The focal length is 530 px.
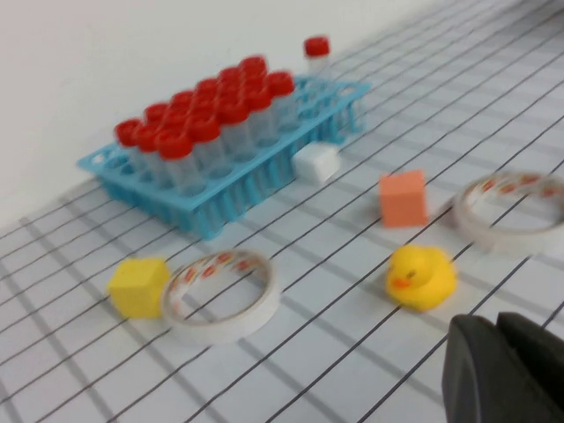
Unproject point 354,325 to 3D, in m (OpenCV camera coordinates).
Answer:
(0.050, 0.078, 0.384)

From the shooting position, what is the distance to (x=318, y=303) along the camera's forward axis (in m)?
0.410

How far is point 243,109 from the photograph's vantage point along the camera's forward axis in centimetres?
48.3

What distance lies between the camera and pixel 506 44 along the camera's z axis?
0.814 m

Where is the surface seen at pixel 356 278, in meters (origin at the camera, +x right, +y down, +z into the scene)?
(0.057, 0.049, 0.426)

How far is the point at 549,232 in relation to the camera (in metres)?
0.404

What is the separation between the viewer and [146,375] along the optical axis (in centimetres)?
37.9

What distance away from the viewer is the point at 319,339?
1.242 ft

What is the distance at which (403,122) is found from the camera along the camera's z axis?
65.2 cm

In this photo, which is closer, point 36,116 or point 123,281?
point 123,281

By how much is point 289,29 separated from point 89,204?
16.44 inches

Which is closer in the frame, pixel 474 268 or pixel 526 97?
pixel 474 268

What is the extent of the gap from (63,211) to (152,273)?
257 mm

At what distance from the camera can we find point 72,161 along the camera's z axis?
0.646 m

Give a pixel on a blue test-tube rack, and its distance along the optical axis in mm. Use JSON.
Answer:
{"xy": [106, 163], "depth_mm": 571}

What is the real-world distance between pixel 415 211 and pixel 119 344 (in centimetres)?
26.2

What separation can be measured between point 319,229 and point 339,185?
3.13 inches

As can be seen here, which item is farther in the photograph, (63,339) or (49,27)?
(49,27)
